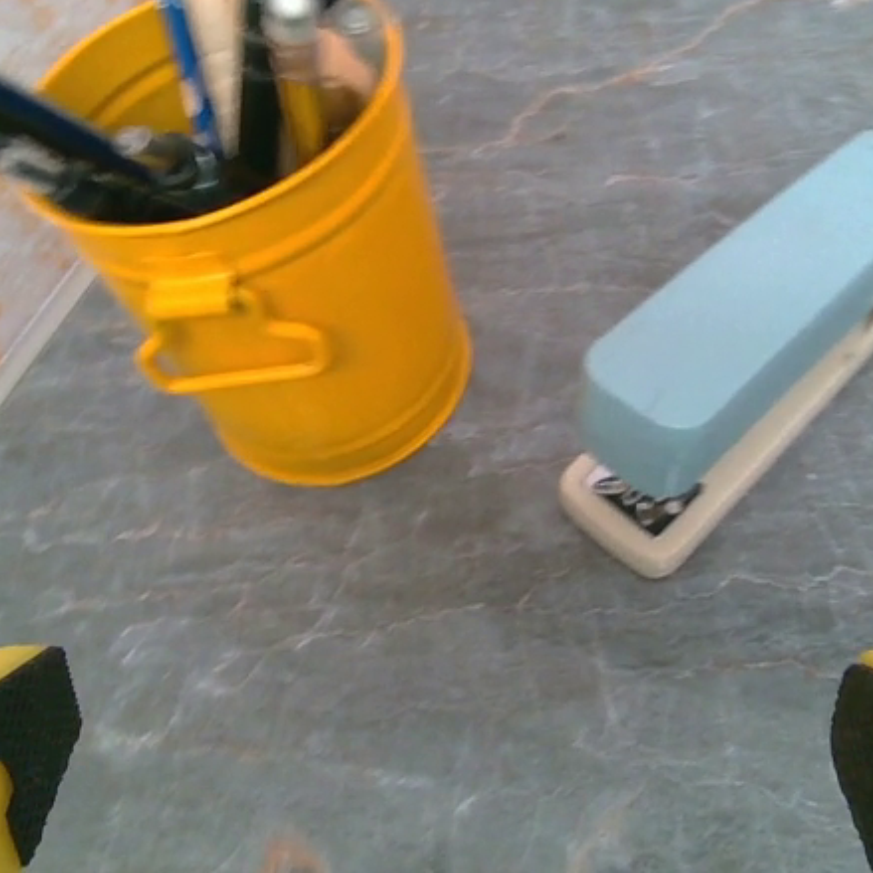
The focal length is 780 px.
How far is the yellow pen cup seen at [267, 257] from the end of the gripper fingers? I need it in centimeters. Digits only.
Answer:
10.4
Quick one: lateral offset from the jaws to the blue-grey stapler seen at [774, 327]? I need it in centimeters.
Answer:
right 7.3
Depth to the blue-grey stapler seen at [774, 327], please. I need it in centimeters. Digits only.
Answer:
17.9
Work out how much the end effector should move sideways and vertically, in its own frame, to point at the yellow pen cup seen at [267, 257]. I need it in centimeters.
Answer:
left 4.0 / up 2.7
